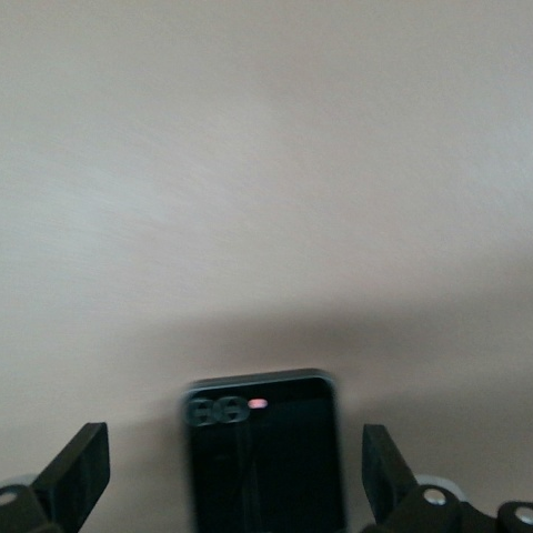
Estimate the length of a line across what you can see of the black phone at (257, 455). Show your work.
True size ~ 7.1 cm
Edge pixels: (189, 462), (338, 449)
Apparent size = sqrt((338 - 189)**2 + (462 - 449)**2) = 150 px
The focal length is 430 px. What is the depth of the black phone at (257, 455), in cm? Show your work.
Distance = focal length * true size / apparent size = 430 * 7.1 / 150 = 20.4 cm
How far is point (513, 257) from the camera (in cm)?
21.9
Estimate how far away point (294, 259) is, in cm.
21.2
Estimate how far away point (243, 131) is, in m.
0.21
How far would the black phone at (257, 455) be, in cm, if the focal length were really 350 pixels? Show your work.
Distance = focal length * true size / apparent size = 350 * 7.1 / 150 = 16.6 cm
